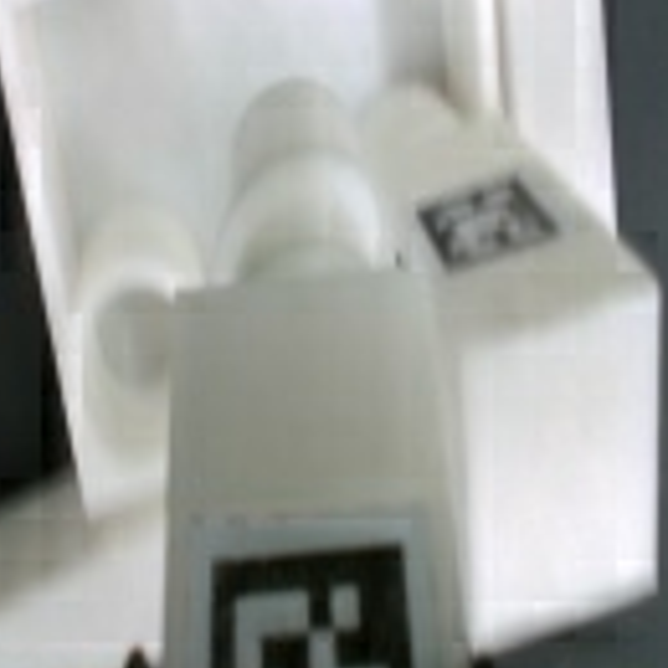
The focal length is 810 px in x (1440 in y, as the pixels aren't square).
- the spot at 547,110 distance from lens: 19cm
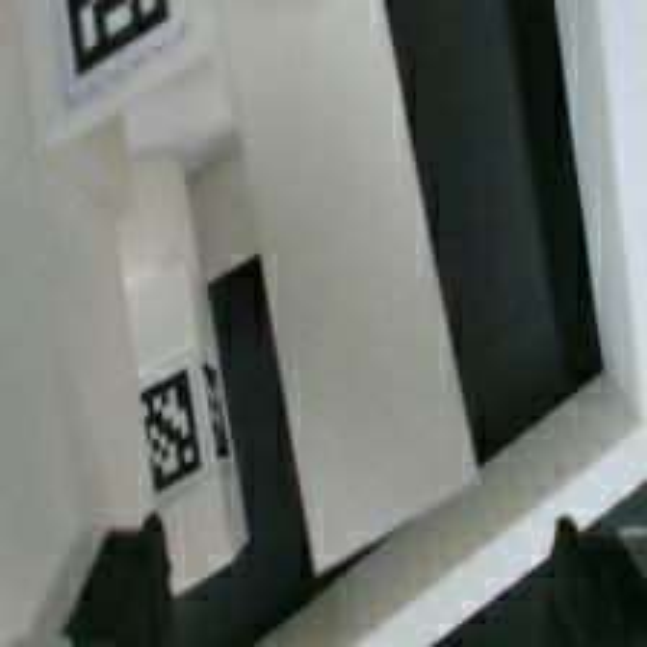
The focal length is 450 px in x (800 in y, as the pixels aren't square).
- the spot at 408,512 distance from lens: 10cm
